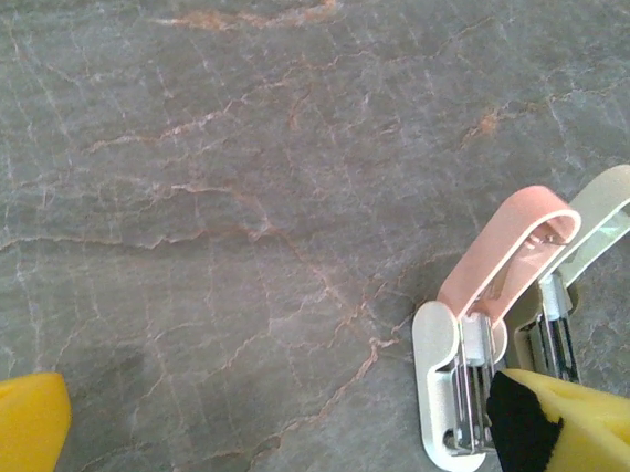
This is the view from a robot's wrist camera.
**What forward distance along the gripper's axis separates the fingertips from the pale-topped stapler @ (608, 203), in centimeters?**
8.2 centimeters

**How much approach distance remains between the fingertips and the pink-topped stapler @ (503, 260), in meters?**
0.063 meters

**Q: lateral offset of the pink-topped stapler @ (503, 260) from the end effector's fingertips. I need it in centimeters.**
Right 7.8 centimeters

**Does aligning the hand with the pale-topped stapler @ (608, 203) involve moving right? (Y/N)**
Y

